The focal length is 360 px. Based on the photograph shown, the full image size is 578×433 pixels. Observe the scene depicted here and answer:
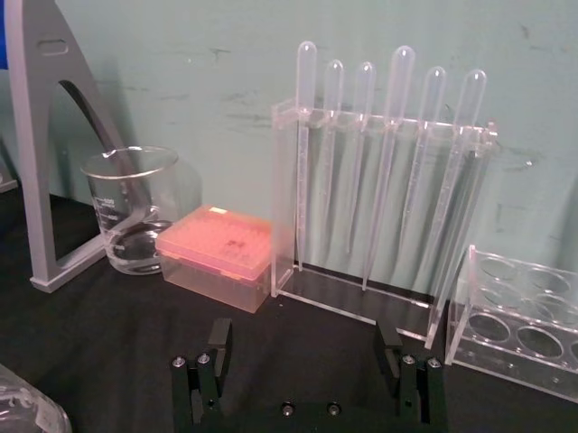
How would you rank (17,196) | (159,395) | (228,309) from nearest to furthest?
(159,395)
(228,309)
(17,196)

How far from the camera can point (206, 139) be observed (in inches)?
15.39

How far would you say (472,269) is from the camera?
0.301m

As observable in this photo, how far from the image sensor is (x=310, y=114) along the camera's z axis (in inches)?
11.74

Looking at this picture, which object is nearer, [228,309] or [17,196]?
[228,309]

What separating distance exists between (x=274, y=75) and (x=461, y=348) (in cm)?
28.6

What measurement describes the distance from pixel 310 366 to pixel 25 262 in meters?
0.339

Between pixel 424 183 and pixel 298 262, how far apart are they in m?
0.158

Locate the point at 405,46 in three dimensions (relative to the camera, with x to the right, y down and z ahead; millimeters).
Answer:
(91, -131, 272)

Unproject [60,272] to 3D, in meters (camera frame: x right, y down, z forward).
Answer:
(-0.234, 0.058, 0.366)

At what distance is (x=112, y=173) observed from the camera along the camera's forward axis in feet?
1.272

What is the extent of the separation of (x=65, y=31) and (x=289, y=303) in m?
0.326

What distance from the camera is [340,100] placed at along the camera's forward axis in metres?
0.305

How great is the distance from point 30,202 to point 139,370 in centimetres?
18.9

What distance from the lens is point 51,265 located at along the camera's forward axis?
0.352 m

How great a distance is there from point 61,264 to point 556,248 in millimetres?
471

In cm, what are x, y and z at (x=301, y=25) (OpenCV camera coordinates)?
(1.2, -16.1, 29.8)

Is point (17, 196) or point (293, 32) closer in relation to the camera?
point (293, 32)

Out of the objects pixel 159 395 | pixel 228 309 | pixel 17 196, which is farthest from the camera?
pixel 17 196

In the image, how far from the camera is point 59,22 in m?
0.311

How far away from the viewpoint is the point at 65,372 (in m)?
0.280

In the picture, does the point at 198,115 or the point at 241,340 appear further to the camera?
the point at 198,115

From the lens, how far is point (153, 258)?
14.85 inches
